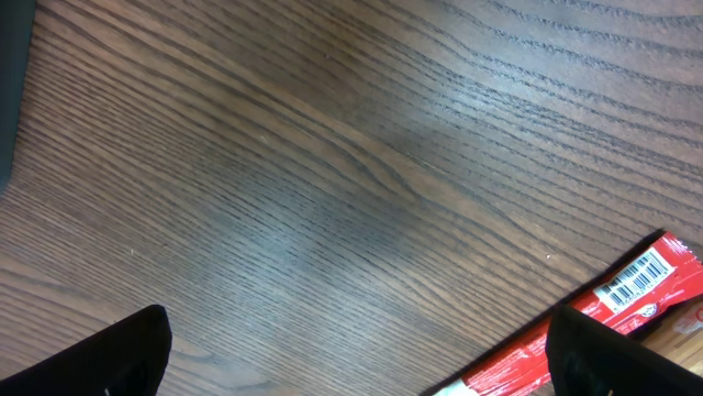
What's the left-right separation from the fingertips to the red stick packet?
right by 14.6 cm
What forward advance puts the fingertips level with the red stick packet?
6.3 cm
